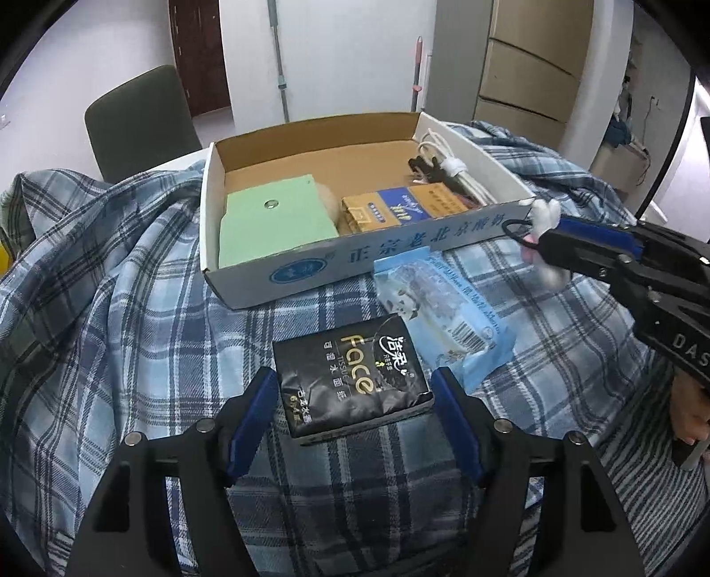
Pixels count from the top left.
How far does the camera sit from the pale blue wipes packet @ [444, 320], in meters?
0.116 meters

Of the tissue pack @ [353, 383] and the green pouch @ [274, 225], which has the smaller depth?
The tissue pack

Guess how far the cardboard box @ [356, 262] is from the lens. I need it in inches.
6.2 inches

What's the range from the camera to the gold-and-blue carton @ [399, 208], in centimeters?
18.4 centimeters

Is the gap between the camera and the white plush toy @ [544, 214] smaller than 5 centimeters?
Nope

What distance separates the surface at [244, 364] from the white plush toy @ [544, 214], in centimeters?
17.5 centimeters

